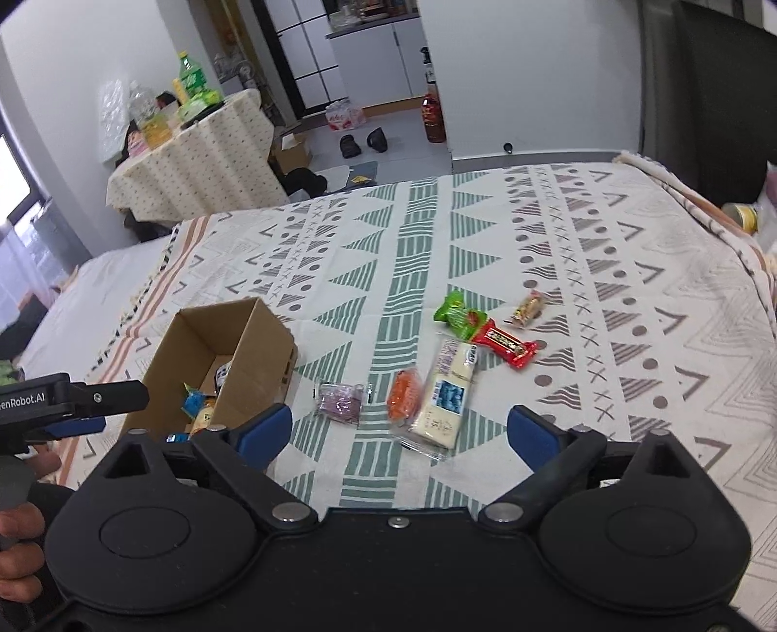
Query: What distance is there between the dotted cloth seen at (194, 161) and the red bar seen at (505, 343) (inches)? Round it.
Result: I'd say 37 inches.
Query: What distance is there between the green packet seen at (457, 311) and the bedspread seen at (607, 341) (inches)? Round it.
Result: I'd say 7 inches.
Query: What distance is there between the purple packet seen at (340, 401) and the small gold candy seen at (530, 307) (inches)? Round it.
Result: I'd say 9 inches.
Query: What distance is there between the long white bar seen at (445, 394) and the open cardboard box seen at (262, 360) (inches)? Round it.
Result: I'd say 7 inches.
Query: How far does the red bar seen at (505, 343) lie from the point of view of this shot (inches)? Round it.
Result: 14 inches, roughly.
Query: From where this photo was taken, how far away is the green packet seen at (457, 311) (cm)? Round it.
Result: Around 40 centimeters.
